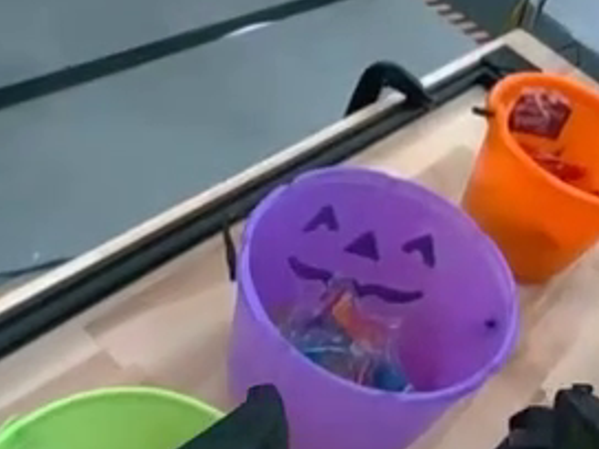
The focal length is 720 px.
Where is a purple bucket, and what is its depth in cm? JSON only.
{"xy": [355, 223], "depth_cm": 50.5}
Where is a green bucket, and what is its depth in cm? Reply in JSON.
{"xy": [104, 432], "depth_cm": 36.2}
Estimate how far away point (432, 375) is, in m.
0.51
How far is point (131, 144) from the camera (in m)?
1.81
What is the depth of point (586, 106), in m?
0.66
